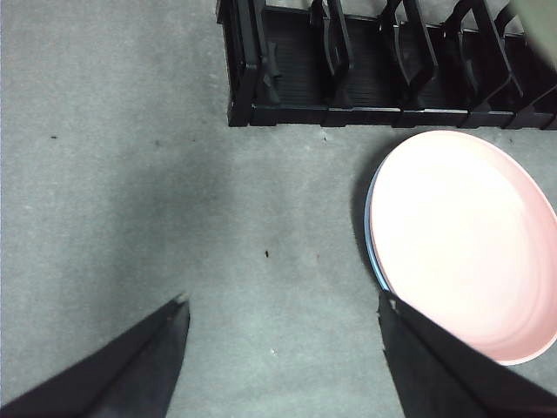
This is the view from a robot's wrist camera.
Q: If the image were mistakenly rotated a full 360 degrees, which side of centre would the pink plate located at 463,225 land on, left or right?
A: right
Q: If the image is split into two equal columns numbered 0 and 1 from the left, which holds the pink plate located at 463,225, column 0 or column 1?
A: column 1
